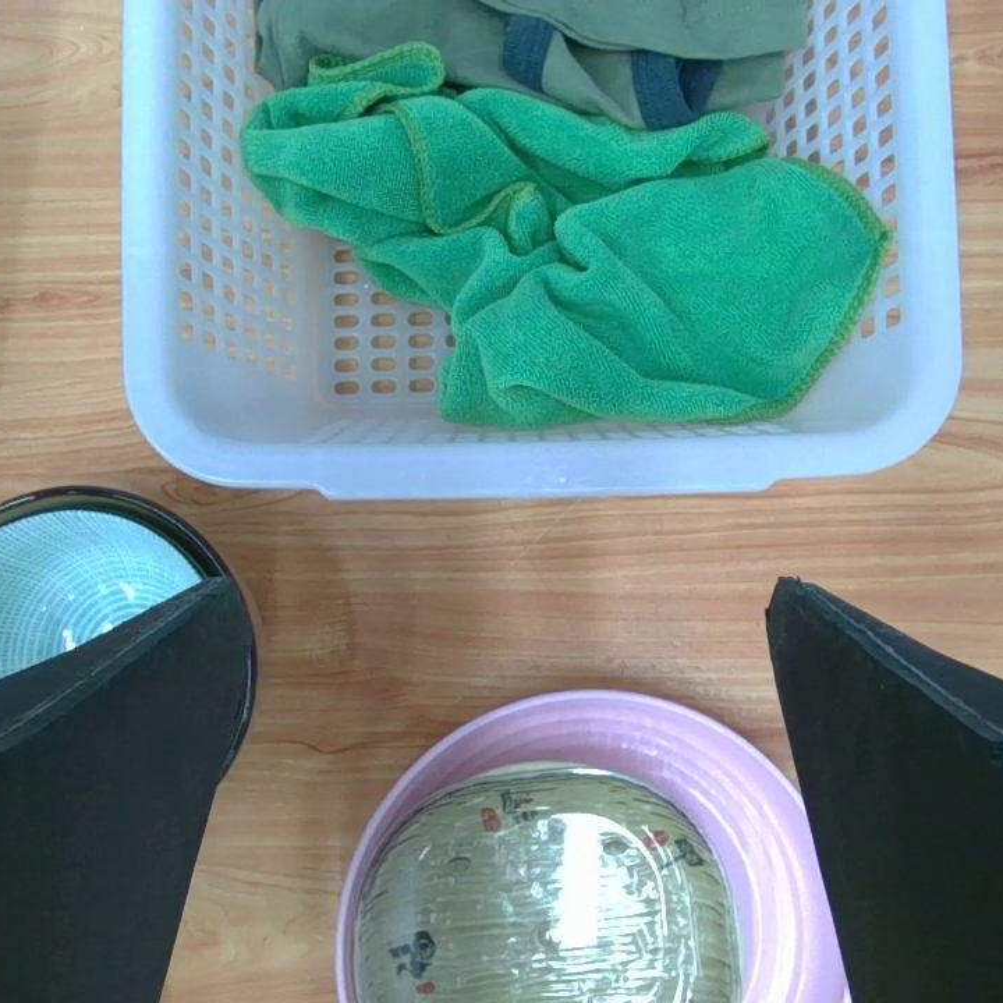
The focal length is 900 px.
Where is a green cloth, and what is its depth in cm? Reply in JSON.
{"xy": [647, 262], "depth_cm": 33.6}
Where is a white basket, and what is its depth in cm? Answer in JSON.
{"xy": [280, 364], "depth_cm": 35.4}
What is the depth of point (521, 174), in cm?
34.7
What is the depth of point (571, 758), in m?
0.364
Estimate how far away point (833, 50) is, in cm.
33.1
